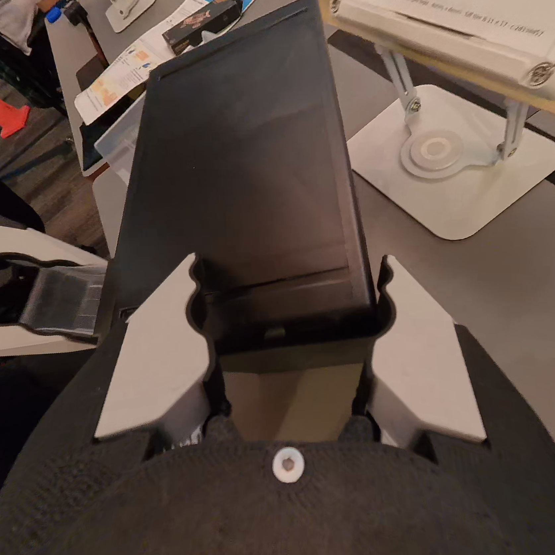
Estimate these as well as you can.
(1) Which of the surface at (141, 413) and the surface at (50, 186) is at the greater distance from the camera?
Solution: surface at (50, 186)
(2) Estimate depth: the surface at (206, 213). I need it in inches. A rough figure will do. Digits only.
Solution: 6
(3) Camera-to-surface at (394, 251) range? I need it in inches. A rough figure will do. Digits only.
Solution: 13
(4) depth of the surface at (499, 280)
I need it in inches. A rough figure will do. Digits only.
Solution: 11
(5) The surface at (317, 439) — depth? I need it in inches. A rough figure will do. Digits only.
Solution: 11
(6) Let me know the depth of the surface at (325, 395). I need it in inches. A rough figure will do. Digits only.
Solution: 12
